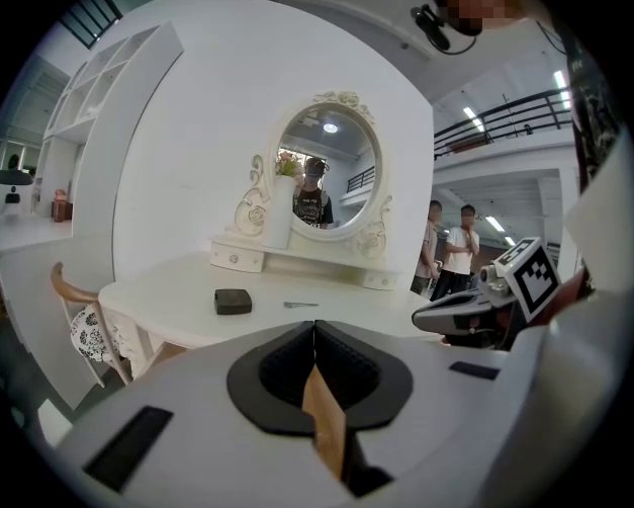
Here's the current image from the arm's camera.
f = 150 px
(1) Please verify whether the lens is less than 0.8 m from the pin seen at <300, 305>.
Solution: yes
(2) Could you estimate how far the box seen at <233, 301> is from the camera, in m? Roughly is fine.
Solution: around 0.25 m
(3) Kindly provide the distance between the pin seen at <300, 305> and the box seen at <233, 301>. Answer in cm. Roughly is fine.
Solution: around 15 cm
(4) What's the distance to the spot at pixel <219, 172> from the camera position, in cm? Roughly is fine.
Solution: around 49 cm
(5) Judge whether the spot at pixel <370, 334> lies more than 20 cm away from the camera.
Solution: no
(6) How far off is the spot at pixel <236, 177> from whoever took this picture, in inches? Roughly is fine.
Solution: around 20 in
